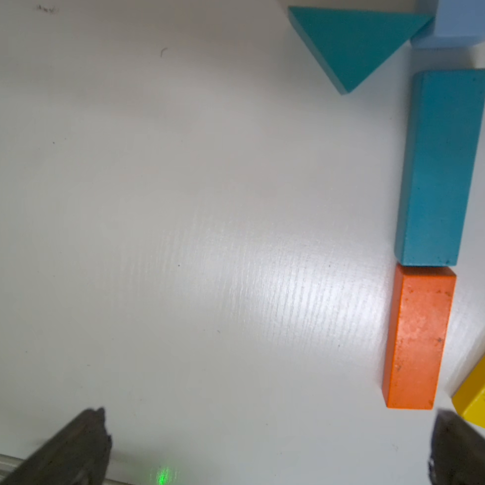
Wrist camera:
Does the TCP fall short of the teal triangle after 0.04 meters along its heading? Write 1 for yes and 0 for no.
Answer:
1
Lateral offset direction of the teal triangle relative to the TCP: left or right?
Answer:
right
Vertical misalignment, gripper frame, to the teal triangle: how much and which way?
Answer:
up 0.094 meters
